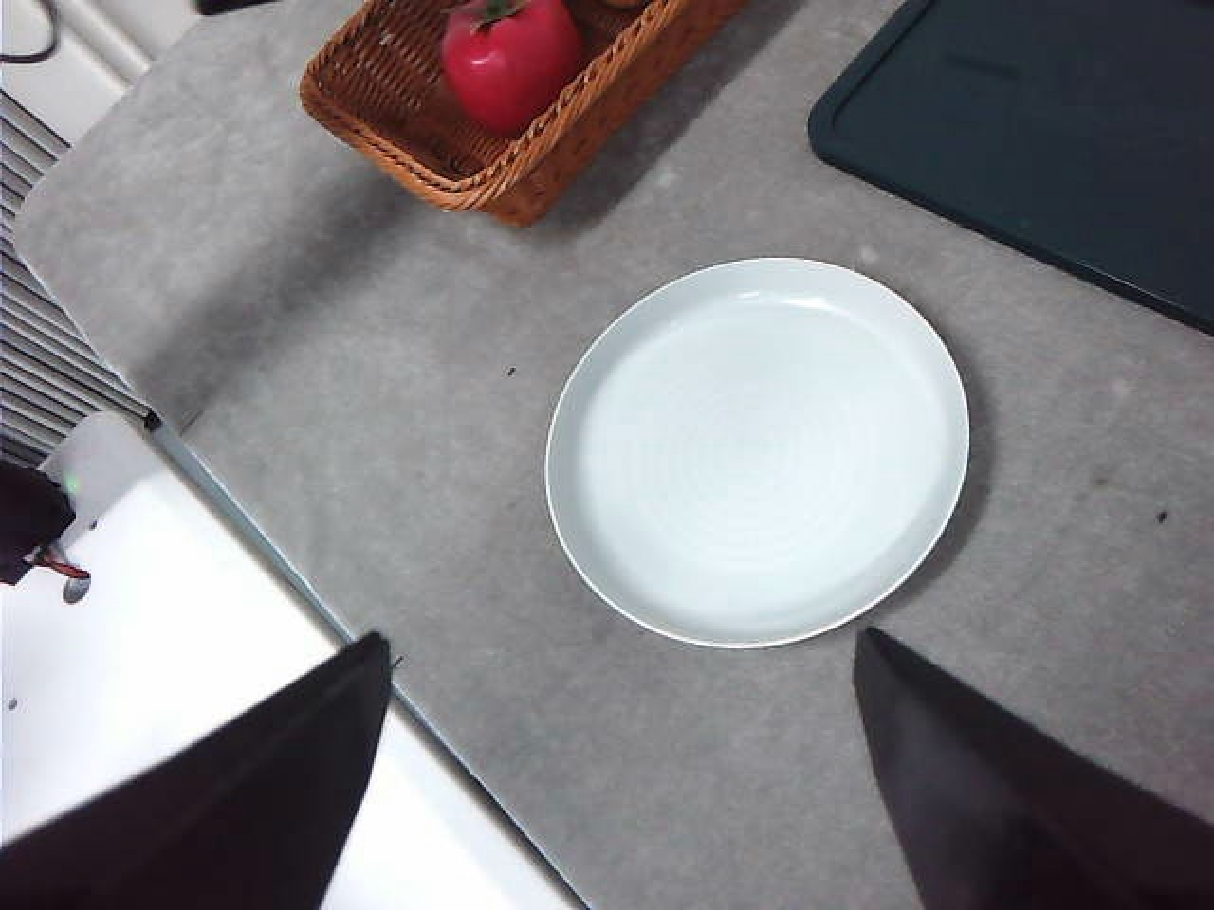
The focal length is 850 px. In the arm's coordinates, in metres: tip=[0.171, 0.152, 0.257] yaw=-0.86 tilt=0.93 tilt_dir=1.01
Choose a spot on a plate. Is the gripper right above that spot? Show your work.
Plate: pixel (759, 450)
Going straight down, the gripper lands at: (849, 821)
Offset right in the image: about -0.020 m
Offset up in the image: about 0.152 m
Image right, in the arm's axes = (cos(yaw), sin(yaw)) = (cos(-0.86), sin(-0.86)) = (0.652, -0.758)
Image up, in the arm's axes = (-sin(yaw), cos(yaw)) = (0.758, 0.652)
Move = offset right * image right + offset up * image up = -0.020 * (0.652, -0.758) + 0.152 * (0.758, 0.652) = (0.102, 0.114) m
Target = tip + move = (0.171, 0.152) + (0.102, 0.114) = (0.273, 0.266) m
Length of the move = sqrt(0.102^2 + 0.114^2) = 0.153 m
Lined up (within 0.02 m)? 0.153 >= 0.02, so no
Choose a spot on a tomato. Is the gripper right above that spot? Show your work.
Tomato: pixel (509, 57)
Going straight down, the gripper lands at: (849, 821)
Offset right in the image: about -0.121 m
Offset up in the image: about 0.362 m
Image right, in the arm's axes = (cos(yaw), sin(yaw)) = (cos(-0.86), sin(-0.86)) = (0.652, -0.758)
Image up, in the arm's axes = (-sin(yaw), cos(yaw)) = (0.758, 0.652)
Move = offset right * image right + offset up * image up = -0.121 * (0.652, -0.758) + 0.362 * (0.758, 0.652) = (0.196, 0.328) m
Target = tip + move = (0.171, 0.152) + (0.196, 0.328) = (0.367, 0.480) m
Length of the move = sqrt(0.196^2 + 0.328^2) = 0.382 m
Lined up (within 0.02 m)? 0.382 >= 0.02, so no
